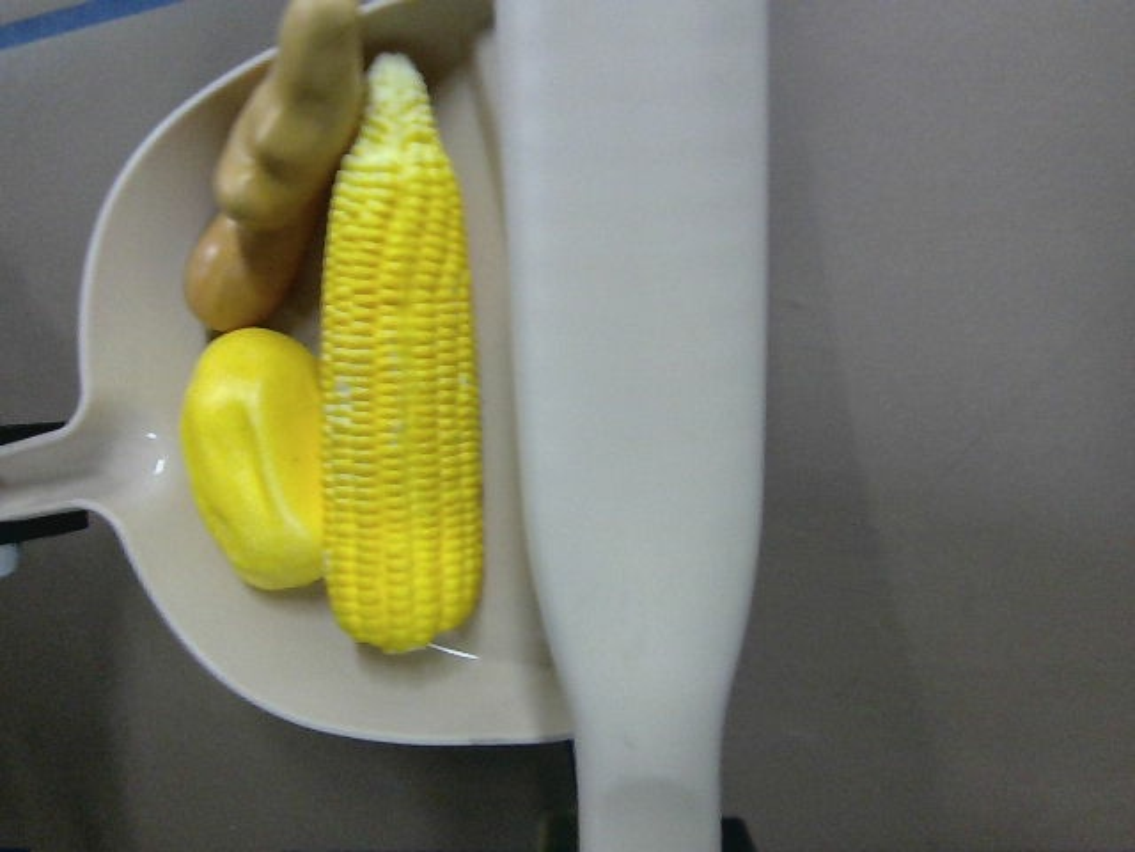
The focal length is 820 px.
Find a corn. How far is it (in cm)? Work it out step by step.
Position in the image: (396, 345)
Endpoints: (322, 354), (475, 351)
Apparent size = √((475 - 322)² + (354 - 351)²) = 153 px
Real size ≈ 4.8 cm
Depth = focal length · real size / apparent size = 820 · 4.8 / 153 = 25.7 cm
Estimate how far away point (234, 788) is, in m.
0.397
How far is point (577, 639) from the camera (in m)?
0.133
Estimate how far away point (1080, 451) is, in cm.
29.7
